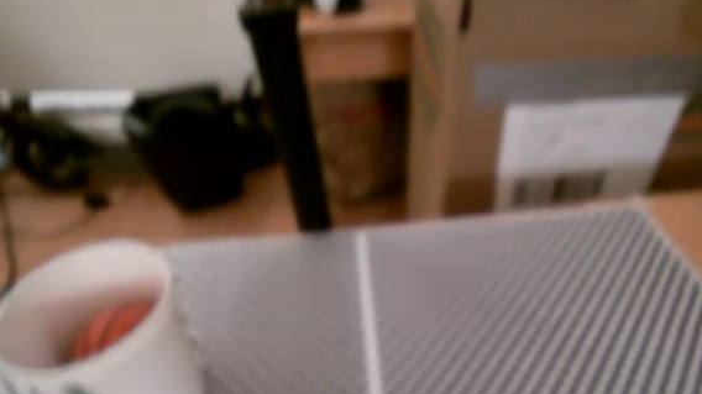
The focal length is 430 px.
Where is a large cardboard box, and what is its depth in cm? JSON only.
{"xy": [593, 72], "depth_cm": 45.9}
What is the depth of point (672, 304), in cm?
32.3
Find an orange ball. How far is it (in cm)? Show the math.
Position in the image: (108, 329)
Edges: (69, 358), (140, 301)
Size in the image = √((140 − 69)² + (358 − 301)²) = 91 px
Actual size ≈ 5.5 cm
Depth = focal length × actual size / size in the image = 430 × 5.5 / 91 = 26.0 cm
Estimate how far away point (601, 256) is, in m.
0.359
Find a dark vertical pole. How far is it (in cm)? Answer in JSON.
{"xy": [281, 96], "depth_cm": 30.9}
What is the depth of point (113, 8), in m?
1.075
